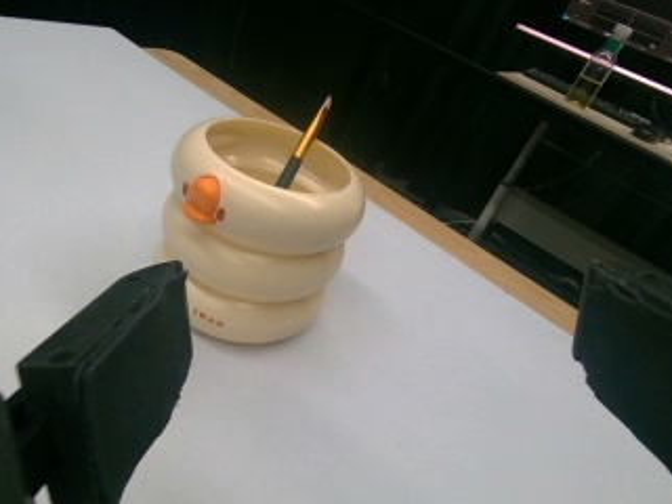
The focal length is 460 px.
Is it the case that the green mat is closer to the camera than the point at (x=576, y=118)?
not in the image
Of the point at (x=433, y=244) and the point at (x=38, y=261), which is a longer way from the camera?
the point at (x=433, y=244)
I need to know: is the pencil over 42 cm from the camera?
no
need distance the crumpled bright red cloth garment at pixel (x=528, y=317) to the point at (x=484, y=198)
not in frame
